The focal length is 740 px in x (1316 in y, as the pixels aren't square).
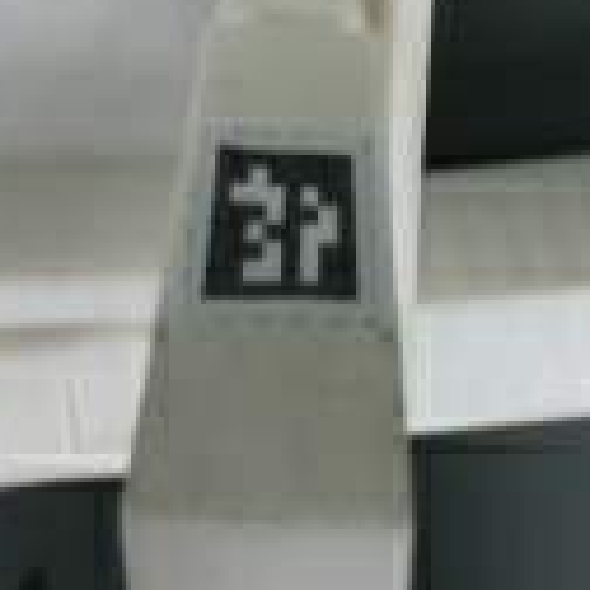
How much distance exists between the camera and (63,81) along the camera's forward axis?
0.161 meters

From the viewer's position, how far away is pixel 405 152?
141mm

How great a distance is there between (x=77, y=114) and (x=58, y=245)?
0.018 meters

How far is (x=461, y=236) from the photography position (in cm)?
16.2

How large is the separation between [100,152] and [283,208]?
3.20 inches

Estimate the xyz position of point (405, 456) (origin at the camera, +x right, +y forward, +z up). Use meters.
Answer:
(0.012, 0.077, -0.010)

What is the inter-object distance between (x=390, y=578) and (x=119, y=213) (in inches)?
3.98

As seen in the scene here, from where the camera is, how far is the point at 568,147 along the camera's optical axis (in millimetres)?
174

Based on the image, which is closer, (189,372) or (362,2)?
(189,372)

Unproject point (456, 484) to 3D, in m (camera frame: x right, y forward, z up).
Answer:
(0.047, 0.212, -0.031)

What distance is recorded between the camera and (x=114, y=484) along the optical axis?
20.5 cm

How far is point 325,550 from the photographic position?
2.89 inches

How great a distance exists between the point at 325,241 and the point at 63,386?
0.082 metres

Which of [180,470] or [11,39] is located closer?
[180,470]

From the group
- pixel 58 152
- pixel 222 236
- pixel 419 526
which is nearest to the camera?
pixel 222 236

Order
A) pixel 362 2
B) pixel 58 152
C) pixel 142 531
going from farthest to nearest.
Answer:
pixel 58 152 > pixel 362 2 > pixel 142 531

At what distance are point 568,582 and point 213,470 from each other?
182 mm

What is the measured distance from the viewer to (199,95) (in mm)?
112

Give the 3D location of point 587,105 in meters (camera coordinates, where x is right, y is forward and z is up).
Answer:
(0.069, 0.171, 0.025)

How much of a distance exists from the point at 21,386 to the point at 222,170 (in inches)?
2.92

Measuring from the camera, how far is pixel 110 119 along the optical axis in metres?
0.165

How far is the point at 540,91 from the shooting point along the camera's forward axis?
169 mm
